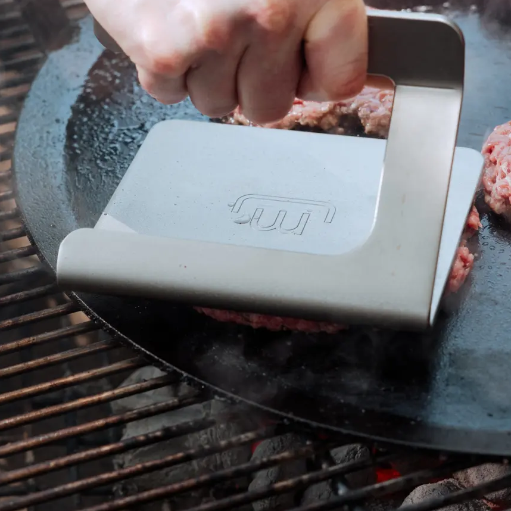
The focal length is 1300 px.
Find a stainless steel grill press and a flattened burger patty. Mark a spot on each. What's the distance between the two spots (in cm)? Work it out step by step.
Stainless steel grill press: at (301, 203), depth ≈ 52.4 cm
Flattened burger patty: at (335, 328), depth ≈ 49.7 cm
Difference across the image ≈ 5.0 cm
Depth difference = 52.4 − 49.7 = 2.7 cm
Total distance = √(difference across the image² + depth difference²) = √(5.0² + 2.7²) = 5.7 cm
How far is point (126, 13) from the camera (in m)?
0.478
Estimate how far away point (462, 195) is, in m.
0.514
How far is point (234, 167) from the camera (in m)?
0.547
